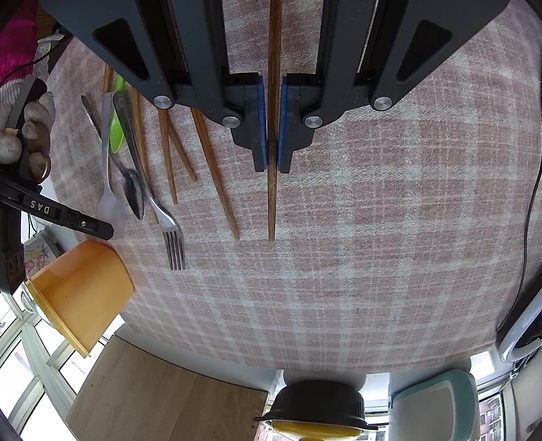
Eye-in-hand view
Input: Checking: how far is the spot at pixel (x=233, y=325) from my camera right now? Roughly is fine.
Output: 25 cm
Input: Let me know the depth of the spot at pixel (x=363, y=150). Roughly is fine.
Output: 13 cm
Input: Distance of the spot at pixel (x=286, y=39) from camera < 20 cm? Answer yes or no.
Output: yes
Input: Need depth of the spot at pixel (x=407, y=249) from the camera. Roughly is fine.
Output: 14 cm
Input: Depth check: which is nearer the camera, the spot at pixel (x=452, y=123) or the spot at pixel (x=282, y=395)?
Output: the spot at pixel (x=452, y=123)
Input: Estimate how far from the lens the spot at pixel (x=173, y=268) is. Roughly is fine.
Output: 22 cm
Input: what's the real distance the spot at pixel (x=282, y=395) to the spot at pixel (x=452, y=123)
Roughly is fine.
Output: 40 cm
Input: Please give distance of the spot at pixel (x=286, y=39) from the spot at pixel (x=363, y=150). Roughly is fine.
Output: 9 cm
